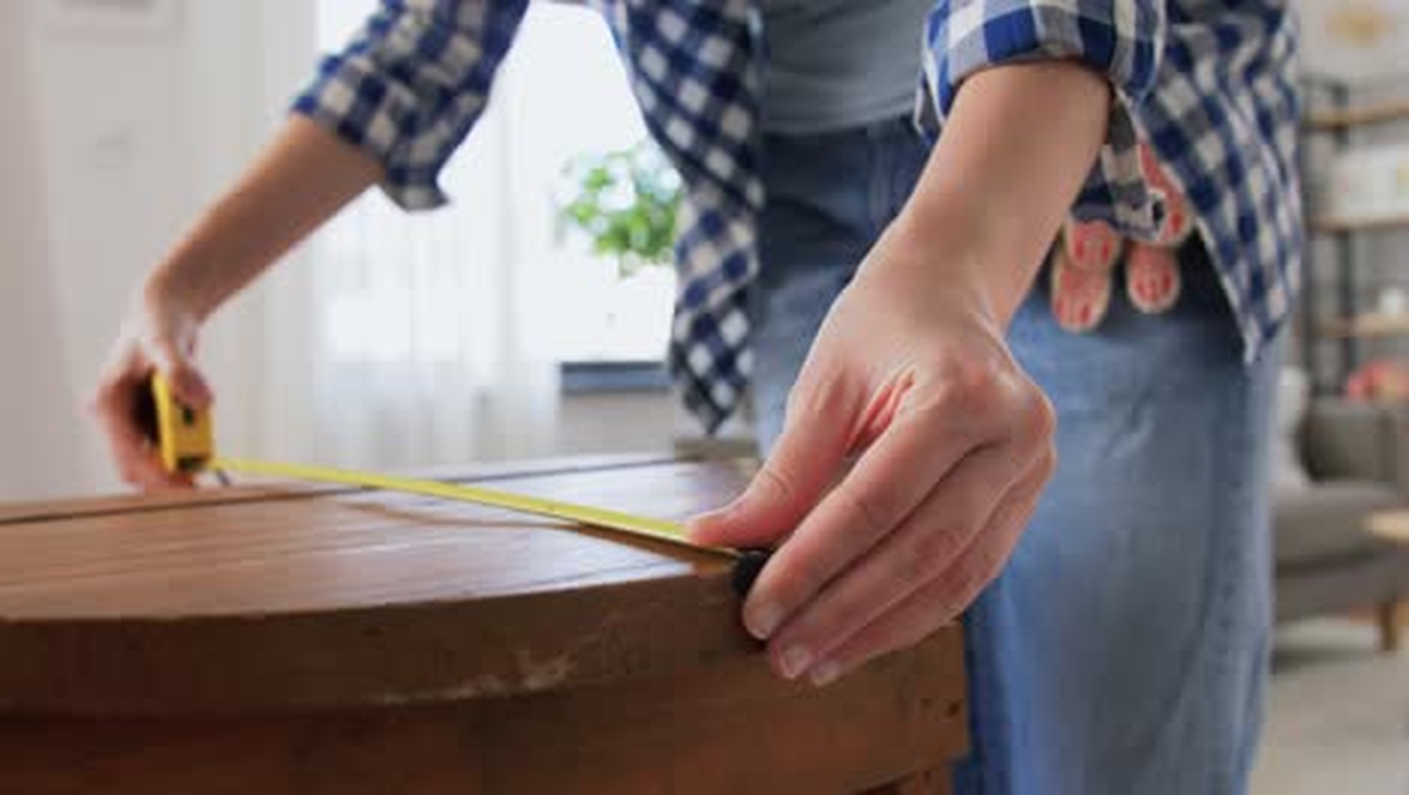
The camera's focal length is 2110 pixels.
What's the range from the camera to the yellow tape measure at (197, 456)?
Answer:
It's 83.5 centimetres away.
